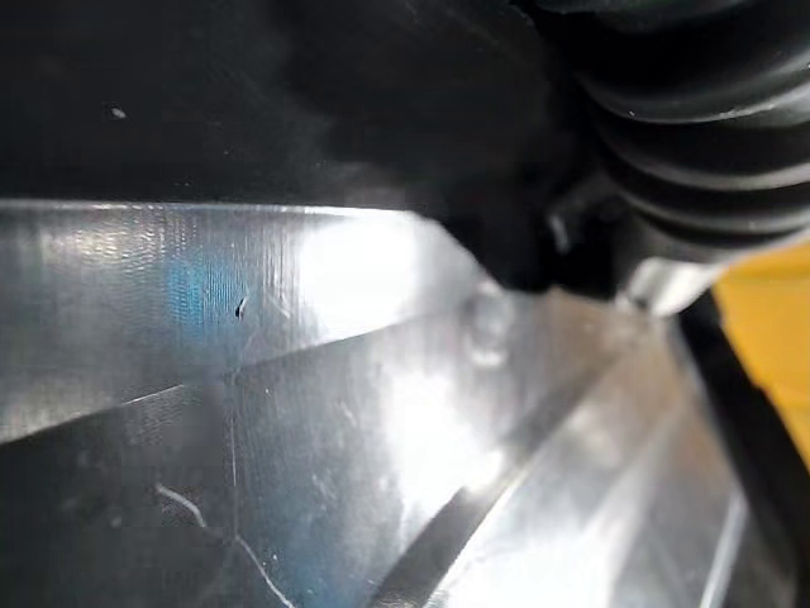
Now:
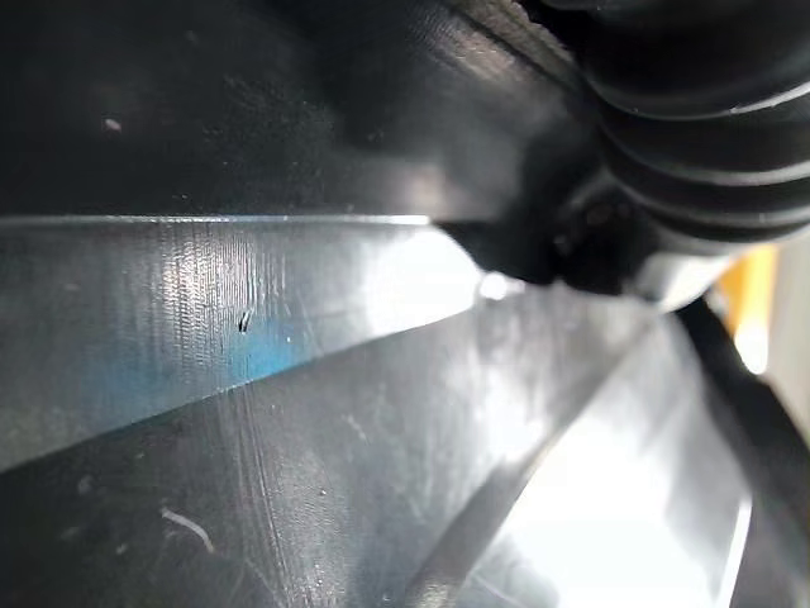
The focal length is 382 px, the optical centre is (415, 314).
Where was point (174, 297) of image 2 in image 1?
moved
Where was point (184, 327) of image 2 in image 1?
moved
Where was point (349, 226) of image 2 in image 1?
moved
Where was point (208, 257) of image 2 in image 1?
moved
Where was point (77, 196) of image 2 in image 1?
moved
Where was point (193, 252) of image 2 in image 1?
moved
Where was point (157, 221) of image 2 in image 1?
moved
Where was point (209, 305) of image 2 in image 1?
moved
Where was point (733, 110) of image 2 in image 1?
on the gripper
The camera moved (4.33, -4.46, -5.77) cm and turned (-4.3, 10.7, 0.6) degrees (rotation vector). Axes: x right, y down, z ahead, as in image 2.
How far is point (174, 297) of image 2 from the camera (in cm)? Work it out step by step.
In image 1: it moved, so can't triangulate
Depth ~ 9.9 cm
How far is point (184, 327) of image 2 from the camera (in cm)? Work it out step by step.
In image 1: it moved, so can't triangulate
Depth ~ 9.6 cm
